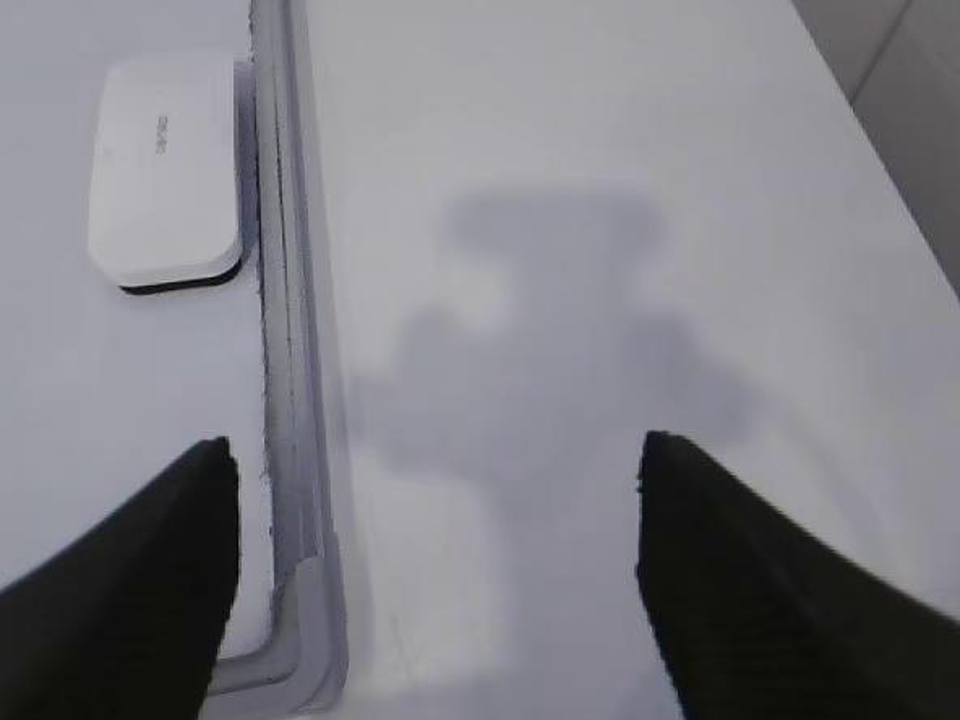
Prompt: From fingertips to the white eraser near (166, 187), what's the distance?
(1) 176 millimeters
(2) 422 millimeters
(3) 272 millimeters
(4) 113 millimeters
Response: (3) 272 millimeters

